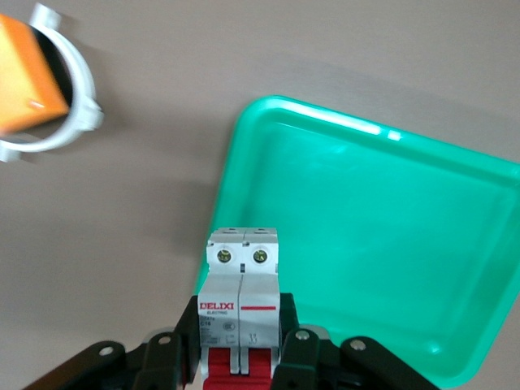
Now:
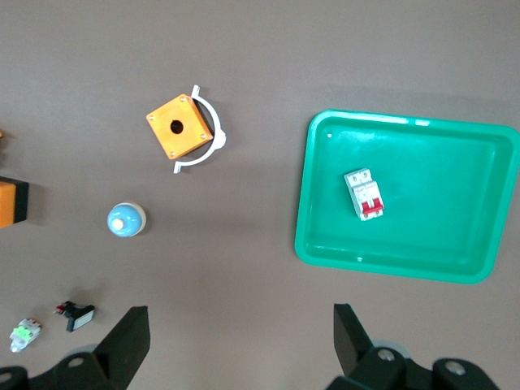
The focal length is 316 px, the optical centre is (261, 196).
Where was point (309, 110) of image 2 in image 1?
[247, 91]
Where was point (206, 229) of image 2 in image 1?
[59, 256]
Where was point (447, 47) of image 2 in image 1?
[482, 27]
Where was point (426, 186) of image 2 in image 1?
[406, 239]
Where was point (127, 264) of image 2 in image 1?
out of view
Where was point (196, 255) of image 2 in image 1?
[40, 293]
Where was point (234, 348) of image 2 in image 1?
out of view
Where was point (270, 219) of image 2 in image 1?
[165, 255]
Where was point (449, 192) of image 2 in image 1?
[438, 254]
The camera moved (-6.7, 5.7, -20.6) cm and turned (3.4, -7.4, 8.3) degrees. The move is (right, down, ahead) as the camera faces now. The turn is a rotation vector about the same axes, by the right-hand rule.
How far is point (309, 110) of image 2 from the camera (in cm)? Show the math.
In image 1: (247, 91)
Lens distortion: small
Without the rotation = (247, 91) rotated by (-3.4, 7.4, -8.3) degrees = (274, 112)
Shift in x = 274 − 309 = -35 px
Pixels from centre = 274 − 261 = 13 px
Depth = (focal length × move right − pixels from centre × move ahead) ÷ shift = (316 × (-6.7) − 13 × (-20.6)) ÷ (-35) = (-2117.2 − (-267.8)) ÷ (-35) = -1849.4 ÷ (-35) = 52.8 cm
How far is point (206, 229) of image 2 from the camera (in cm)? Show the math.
In image 1: (59, 256)
Lens distortion: small
Without the rotation = (59, 256) rotated by (-3.4, 7.4, -8.3) degrees = (121, 295)
Shift in x = 121 − 206 = -85 px
Pixels from centre = 121 − 261 = -140 px
Depth = (focal length × move right − pixels from centre × move ahead) ÷ shift = (316 × (-6.7) − (-140) × (-20.6)) ÷ (-85) = (-2117.2 − 2884) ÷ (-85) = -5001.2 ÷ (-85) = 58.8 cm
